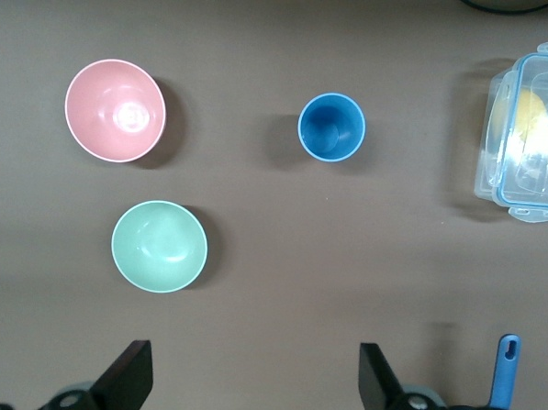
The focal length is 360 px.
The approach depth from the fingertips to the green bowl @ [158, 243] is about 397 millimeters.
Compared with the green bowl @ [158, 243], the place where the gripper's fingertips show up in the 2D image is lower.
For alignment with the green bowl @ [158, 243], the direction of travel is left.
